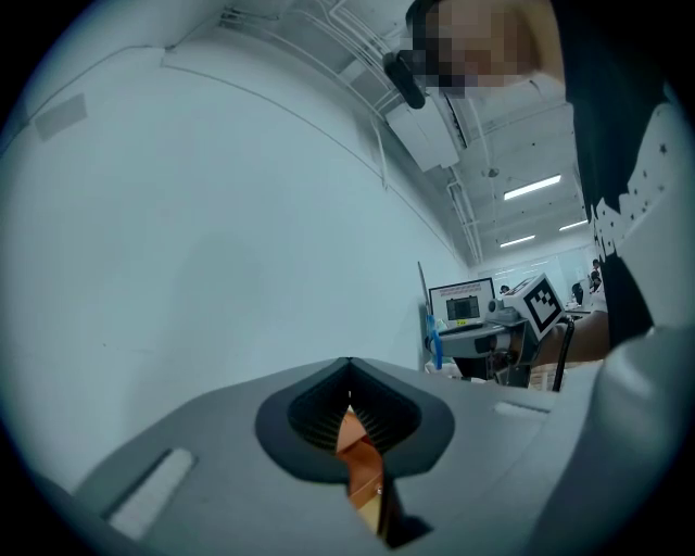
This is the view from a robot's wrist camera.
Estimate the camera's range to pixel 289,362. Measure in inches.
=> 17.3 in.
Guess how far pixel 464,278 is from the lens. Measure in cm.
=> 334.7 cm.
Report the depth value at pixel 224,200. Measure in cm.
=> 39.5 cm.
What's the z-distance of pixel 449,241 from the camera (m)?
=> 2.734 m.
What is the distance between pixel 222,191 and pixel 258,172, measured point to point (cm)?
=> 16.5 cm.
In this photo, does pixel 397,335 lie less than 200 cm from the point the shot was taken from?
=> Yes.
